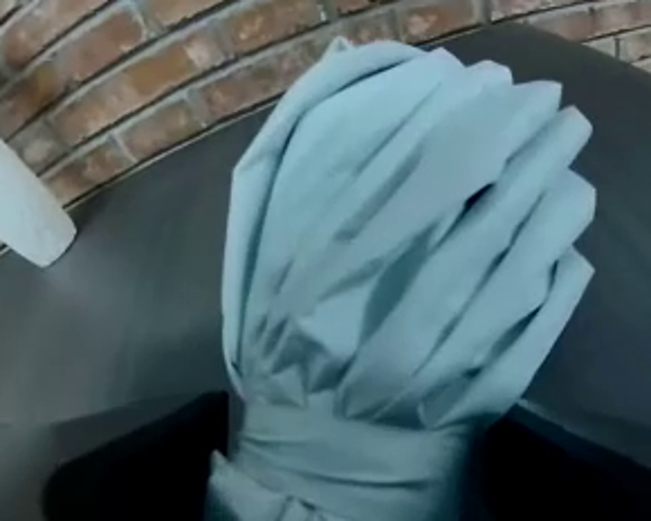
Of the surface at [364, 93] and the surface at [573, 335], the more remote from the camera is the surface at [573, 335].
Checking the surface at [68, 299] against the surface at [331, 39], the farther from the camera turns out to be the surface at [331, 39].
The surface at [205, 367] has a depth from the camera of 6.7 inches.
